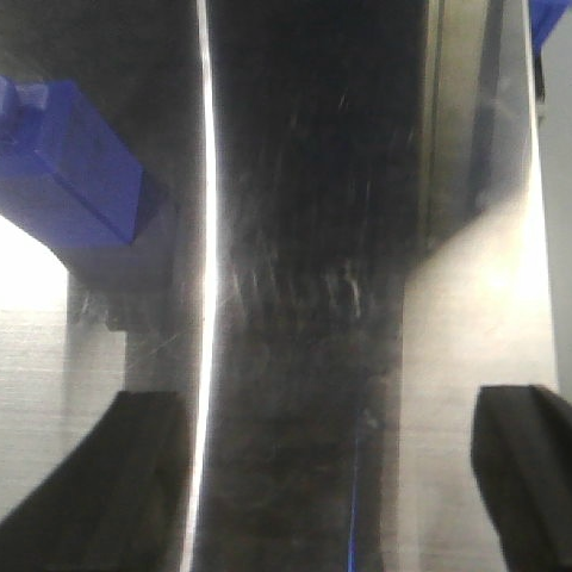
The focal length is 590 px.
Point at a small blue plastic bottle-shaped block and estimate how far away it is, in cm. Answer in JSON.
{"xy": [38, 155], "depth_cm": 22.6}
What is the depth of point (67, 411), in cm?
25.5
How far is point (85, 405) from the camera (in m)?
0.26
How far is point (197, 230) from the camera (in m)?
0.29
